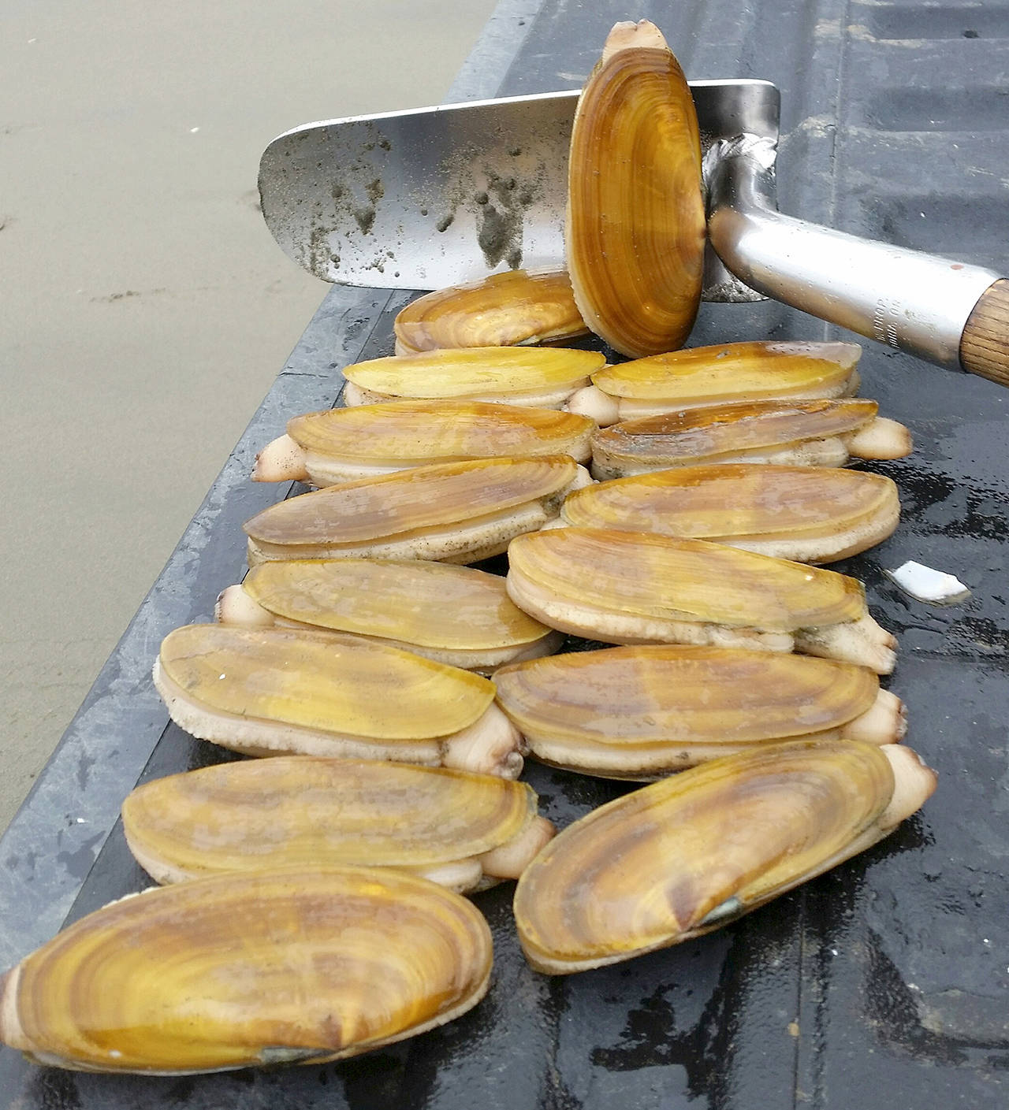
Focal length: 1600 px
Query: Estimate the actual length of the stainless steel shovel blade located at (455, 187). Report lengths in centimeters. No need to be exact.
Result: 23 centimeters
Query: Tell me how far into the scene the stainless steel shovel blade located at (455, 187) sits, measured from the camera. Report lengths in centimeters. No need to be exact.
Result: 73 centimeters
